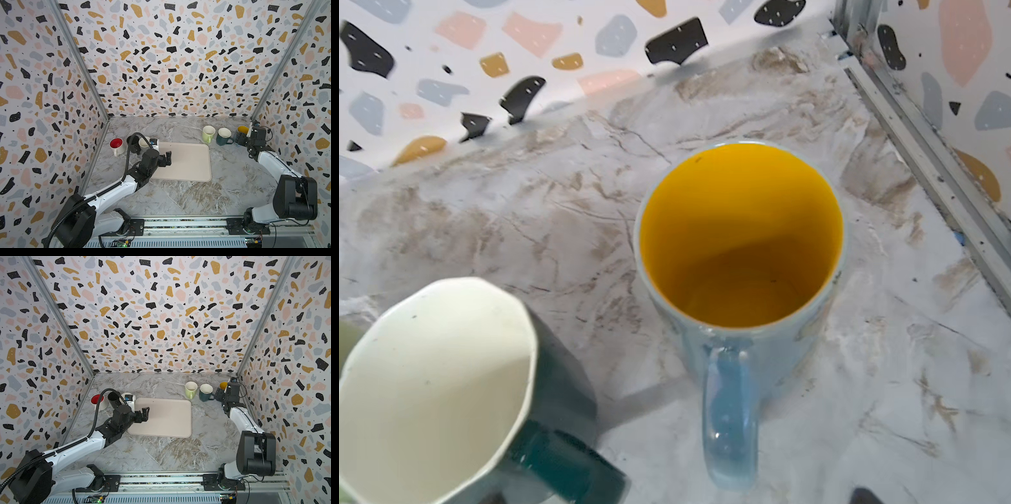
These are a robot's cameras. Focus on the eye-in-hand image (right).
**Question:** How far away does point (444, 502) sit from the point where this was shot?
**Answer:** 142 millimetres

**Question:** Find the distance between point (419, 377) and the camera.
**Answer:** 195 millimetres

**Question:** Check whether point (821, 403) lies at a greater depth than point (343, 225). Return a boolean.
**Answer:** False

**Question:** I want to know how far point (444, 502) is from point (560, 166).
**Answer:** 262 millimetres

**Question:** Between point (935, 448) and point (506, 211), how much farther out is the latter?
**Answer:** 126 millimetres

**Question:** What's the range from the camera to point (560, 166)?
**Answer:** 361 millimetres

